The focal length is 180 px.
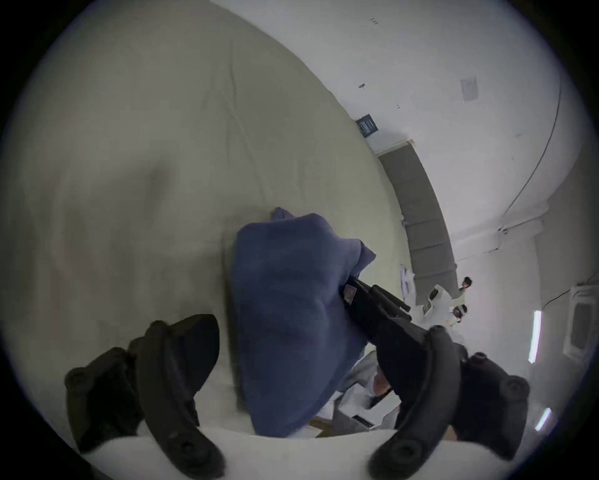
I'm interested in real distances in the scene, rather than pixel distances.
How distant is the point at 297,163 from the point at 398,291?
606 mm

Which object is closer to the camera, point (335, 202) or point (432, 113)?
point (335, 202)

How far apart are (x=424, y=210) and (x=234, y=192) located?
1150 mm

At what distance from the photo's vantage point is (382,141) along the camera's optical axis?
45.17 inches

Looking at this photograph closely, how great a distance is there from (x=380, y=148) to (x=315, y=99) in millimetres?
1064

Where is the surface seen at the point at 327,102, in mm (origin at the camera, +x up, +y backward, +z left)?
(501, -511, -98)

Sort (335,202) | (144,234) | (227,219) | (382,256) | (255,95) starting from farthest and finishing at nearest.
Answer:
1. (382,256)
2. (335,202)
3. (255,95)
4. (227,219)
5. (144,234)

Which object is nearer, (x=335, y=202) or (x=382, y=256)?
(x=335, y=202)

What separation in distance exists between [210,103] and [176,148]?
0.251 feet

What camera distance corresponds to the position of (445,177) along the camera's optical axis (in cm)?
144.5

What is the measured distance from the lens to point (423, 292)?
83.6 centimetres

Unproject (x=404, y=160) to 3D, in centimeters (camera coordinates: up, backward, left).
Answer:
(58.0, -105.6, -75.6)

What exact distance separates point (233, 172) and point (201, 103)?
8.6cm

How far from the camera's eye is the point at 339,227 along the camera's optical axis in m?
0.276

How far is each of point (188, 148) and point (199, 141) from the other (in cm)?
1.4

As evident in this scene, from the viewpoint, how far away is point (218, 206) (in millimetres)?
122

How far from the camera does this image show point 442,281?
781 mm

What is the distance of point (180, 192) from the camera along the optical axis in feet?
0.325

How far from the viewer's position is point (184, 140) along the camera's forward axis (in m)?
0.106

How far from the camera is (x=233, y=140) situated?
0.146m

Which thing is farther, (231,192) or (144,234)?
(231,192)

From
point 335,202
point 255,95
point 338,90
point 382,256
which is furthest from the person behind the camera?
point 338,90

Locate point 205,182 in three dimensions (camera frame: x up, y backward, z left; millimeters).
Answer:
(44, -116, 71)
